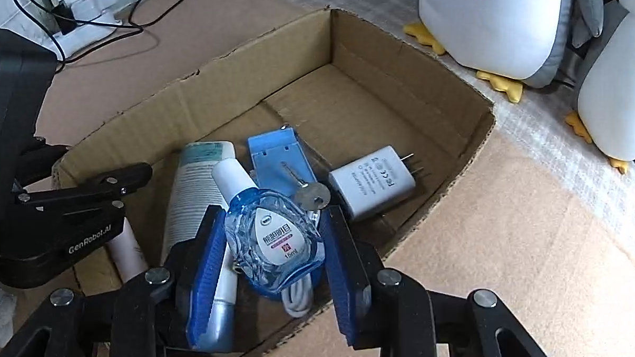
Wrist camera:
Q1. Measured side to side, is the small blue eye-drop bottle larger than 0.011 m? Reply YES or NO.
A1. YES

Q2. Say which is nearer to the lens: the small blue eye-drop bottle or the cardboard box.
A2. The small blue eye-drop bottle, I think.

